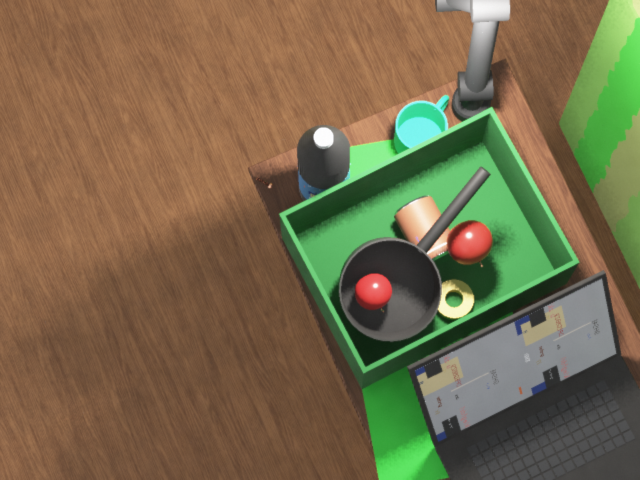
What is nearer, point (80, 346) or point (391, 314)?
point (391, 314)

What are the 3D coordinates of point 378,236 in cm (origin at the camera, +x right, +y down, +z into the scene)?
(10.2, -0.6, 319.7)

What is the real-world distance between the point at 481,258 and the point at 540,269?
0.504 ft

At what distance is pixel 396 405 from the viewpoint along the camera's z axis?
313.1cm

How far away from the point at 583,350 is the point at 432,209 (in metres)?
0.35

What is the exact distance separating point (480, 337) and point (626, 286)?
1008mm

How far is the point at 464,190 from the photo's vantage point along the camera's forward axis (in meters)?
3.00

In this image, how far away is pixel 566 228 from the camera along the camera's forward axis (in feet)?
10.50

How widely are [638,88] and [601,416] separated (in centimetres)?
60.8

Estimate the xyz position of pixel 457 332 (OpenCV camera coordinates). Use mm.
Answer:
(230, 155, 3070)

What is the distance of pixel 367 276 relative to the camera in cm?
307.7

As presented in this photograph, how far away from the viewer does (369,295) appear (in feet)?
10.03

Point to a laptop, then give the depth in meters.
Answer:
[536,394], 3.117 meters

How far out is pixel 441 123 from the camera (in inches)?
126.07

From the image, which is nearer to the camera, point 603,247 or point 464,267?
point 464,267

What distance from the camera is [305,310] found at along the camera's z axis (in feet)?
12.73

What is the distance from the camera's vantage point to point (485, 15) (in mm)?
2820
